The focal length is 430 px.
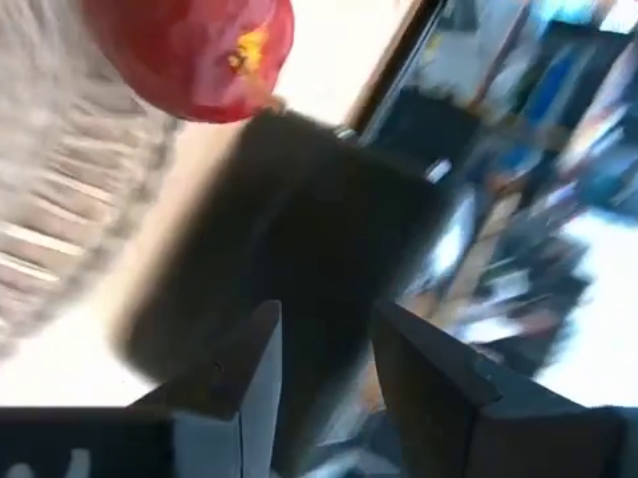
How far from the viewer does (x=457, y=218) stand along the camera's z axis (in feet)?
0.89

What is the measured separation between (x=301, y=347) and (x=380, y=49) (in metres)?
0.32

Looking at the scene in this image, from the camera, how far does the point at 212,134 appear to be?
0.29 meters

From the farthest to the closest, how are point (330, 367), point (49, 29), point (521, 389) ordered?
point (330, 367) → point (49, 29) → point (521, 389)

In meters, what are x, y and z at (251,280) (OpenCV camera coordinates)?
(-0.042, 0.026, 0.263)

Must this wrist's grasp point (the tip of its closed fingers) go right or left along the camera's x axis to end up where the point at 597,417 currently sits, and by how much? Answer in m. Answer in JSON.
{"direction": "right", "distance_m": 0.022}

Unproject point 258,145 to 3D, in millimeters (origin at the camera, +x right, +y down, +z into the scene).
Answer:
(-43, -66, 303)

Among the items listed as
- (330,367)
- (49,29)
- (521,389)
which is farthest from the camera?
(330,367)

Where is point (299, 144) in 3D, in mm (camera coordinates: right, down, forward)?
(-14, -65, 295)

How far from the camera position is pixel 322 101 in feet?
1.26

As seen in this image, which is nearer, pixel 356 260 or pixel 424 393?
pixel 424 393

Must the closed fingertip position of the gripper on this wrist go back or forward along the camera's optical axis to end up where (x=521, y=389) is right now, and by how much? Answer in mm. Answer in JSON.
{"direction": "back", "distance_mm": 46}

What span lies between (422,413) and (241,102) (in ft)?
0.46

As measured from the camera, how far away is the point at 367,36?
1.306ft

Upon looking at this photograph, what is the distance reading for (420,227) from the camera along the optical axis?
260 millimetres

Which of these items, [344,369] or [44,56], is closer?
[44,56]

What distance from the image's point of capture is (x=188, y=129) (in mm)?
266

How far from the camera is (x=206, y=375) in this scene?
0.07 meters

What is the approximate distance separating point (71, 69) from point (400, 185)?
18.7cm

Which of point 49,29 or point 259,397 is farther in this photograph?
point 49,29

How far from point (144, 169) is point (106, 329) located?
0.382 ft

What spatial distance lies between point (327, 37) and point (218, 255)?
0.20 meters

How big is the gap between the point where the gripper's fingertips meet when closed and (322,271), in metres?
0.15

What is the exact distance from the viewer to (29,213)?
0.665ft

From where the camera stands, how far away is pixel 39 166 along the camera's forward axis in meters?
0.20

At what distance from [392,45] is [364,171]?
0.23 metres

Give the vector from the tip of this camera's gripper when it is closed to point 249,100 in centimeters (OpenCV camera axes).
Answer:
(-3.3, -7.7, 6.6)
